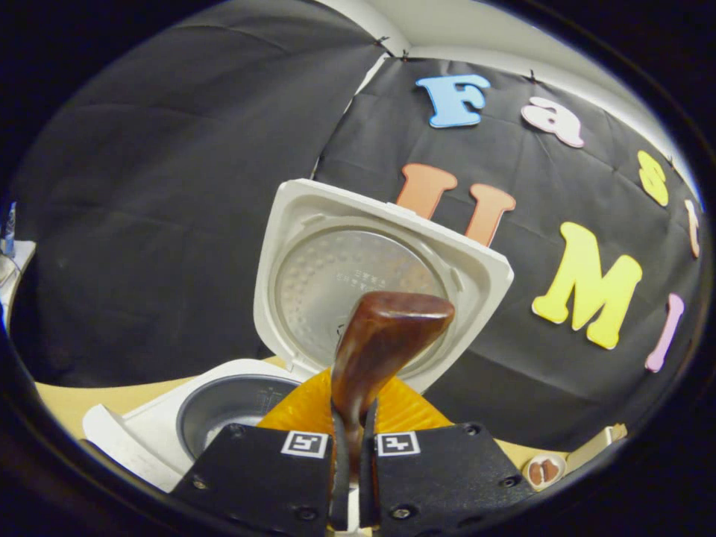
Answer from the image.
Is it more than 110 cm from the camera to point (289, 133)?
No.
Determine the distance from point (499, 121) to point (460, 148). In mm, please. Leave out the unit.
202
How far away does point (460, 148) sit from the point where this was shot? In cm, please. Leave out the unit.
55.8
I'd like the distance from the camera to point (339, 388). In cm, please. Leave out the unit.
9.0
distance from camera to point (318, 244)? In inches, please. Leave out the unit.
8.3
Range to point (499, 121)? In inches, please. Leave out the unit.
19.9
